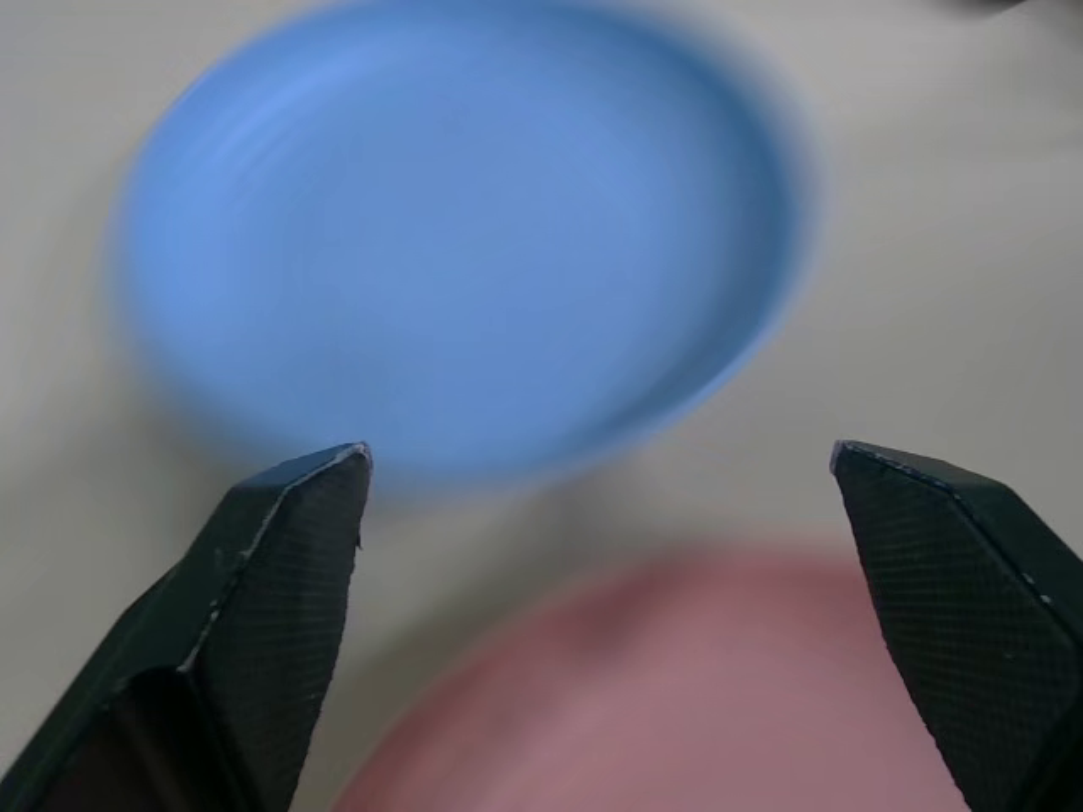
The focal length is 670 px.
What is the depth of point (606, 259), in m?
0.192
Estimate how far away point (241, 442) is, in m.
0.164
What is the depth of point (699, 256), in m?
0.185
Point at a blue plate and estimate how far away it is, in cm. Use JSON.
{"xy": [457, 235], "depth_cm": 20.1}
